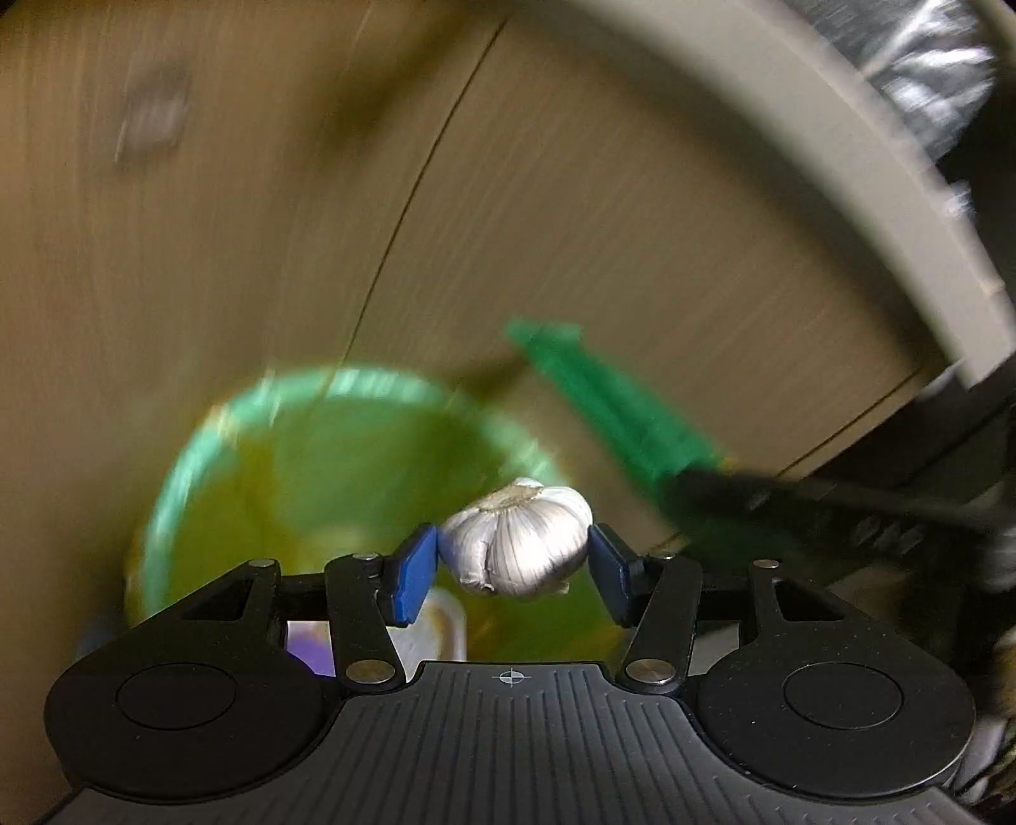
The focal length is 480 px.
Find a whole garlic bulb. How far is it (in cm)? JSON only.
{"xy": [518, 540], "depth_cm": 12.6}
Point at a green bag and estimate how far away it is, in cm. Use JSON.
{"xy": [191, 457], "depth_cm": 25.0}
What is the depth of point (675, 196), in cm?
22.2
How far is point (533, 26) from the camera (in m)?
0.176
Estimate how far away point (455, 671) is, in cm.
6.1
